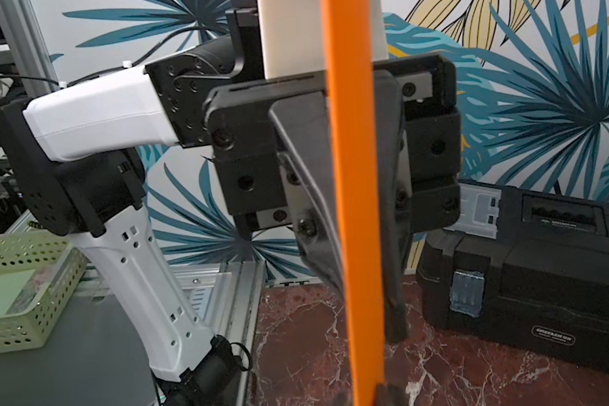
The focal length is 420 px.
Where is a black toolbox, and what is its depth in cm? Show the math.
Location: (590, 283)
Opposite edges: (558, 357), (597, 202)
Span in pixels = √((597 − 558)² + (357 − 202)²) = 160 px
True span ≈ 23.9 cm
Distance = focal length × true span / span in pixels = 420 × 23.9 / 160 = 62.7 cm
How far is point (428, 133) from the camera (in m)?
0.18
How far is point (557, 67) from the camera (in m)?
0.72
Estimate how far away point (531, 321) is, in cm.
64.3
